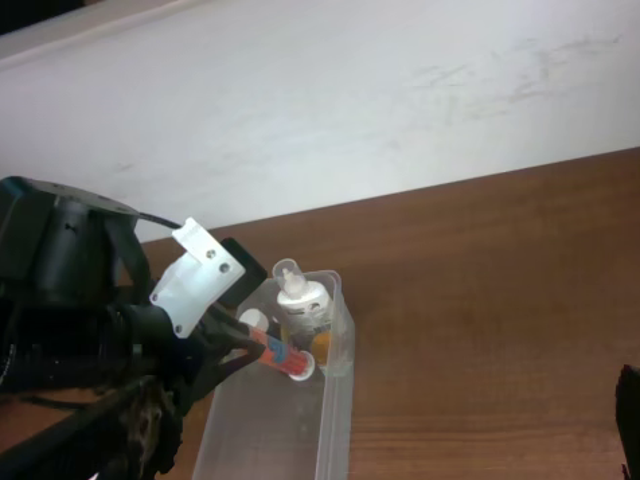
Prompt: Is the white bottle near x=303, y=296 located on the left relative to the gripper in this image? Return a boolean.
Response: true

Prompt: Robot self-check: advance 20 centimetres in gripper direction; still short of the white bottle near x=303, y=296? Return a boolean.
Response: true

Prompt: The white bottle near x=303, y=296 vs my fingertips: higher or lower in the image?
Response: higher

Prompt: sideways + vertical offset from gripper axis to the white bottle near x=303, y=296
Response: 8.6 centimetres left / 20.8 centimetres down

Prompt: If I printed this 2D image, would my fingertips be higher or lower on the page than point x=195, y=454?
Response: higher

